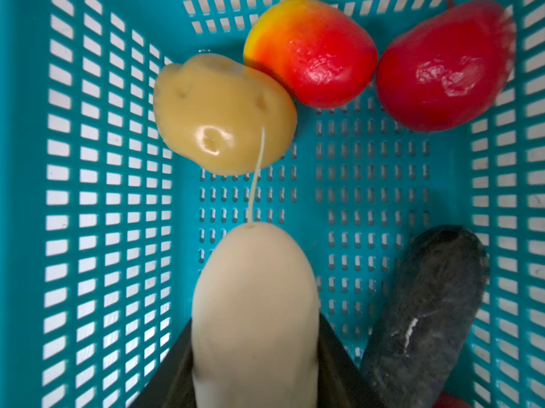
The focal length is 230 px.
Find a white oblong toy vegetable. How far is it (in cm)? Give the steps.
Pixel: (255, 300)
Edge pixels: (191, 313), (318, 316)
Size in pixels = √((318 − 191)² + (316 − 313)²) = 127 px
Real size ≈ 4.4 cm
Distance from the camera = focal length × real size / size in pixels = 230 × 4.4 / 127 = 8.0 cm
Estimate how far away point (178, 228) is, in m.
0.18
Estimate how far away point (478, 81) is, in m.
0.11
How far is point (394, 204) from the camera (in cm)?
16.2
